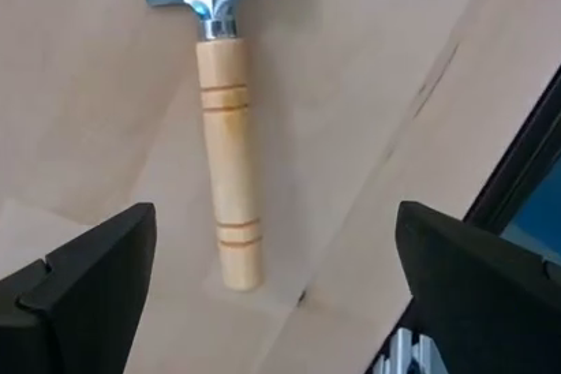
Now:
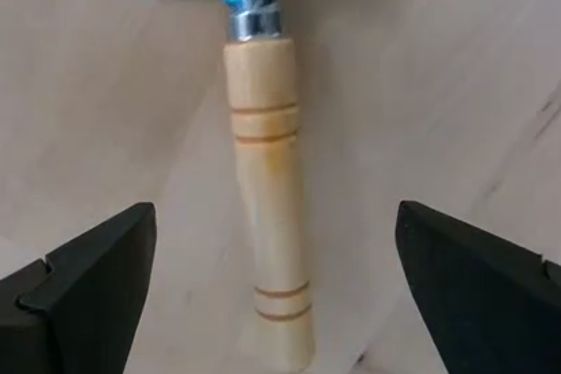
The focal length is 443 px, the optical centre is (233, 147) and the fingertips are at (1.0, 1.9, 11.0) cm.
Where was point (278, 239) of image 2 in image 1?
[235, 183]
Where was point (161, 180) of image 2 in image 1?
[144, 151]
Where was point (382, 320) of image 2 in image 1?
[320, 256]
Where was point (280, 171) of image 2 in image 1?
[236, 132]
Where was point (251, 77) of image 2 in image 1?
[216, 64]
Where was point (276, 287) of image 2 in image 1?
[232, 220]
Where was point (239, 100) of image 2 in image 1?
[207, 81]
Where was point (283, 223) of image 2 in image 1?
[238, 170]
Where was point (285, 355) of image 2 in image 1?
[240, 274]
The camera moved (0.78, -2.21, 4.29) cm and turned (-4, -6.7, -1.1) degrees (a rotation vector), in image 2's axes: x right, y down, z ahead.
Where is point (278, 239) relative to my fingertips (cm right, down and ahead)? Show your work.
Match in image 1: (235, 183)
Lens distortion: small
Without the rotation = (235, 183) rotated by (4, 6.7, 1.1) degrees = (287, 153)
Shift in y = 153 - 239 = -86 px
Pixels from centre = 153 - 147 = 6 px
Depth = (focal length × move down - pixels from centre × move ahead) / shift = (443 × (-2.21) - 6 × 4.29) / (-86) = (-979.03 - 25.74) / (-86) = -1004.77 / (-86) = 11.7 cm
Right of the camera = (x - centre x) × depth / focal length = (278 - 233) × 11.7 / 443 = 1.2 cm
Down from the camera = (y - centre y) × depth / focal length = (239 - 147) × 11.7 / 443 = 2.4 cm
Offset = (right, down, depth) - fingertips = (1.2, 2.4, 11.7) - (1.0, 1.9, 11.0) = (0.2, 0.5, 0.7) cm
If I closed now, would that point be between the fingertips? yes
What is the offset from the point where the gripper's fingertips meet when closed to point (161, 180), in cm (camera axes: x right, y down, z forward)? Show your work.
Match in image 1: (144, 151)
Lens distortion: small
Without the rotation = (144, 151) rotated by (4, 6.7, 1.1) degrees = (197, 119)
Shift in y = 119 - 180 = -61 px
Pixels from centre = 119 - 147 = -28 px
Depth = (focal length × move down - pixels from centre × move ahead) / shift = (443 × (-2.21) - (-28) × 4.29) / (-61) = (-979.03 - (-120.12)) / (-61) = -858.91 / (-61) = 14.1 cm
Right of the camera = (x - centre x) × depth / focal length = (161 - 233) × 14.1 / 443 = -2.3 cm
Down from the camera = (y - centre y) × depth / focal length = (180 - 147) × 14.1 / 443 = 1.1 cm
Offset = (right, down, depth) - fingertips = (-2.3, 1.1, 14.1) - (1.0, 1.9, 11.0) = (-3.3, -0.8, 3.1) cm
If I closed now, would that point be between the fingertips? no
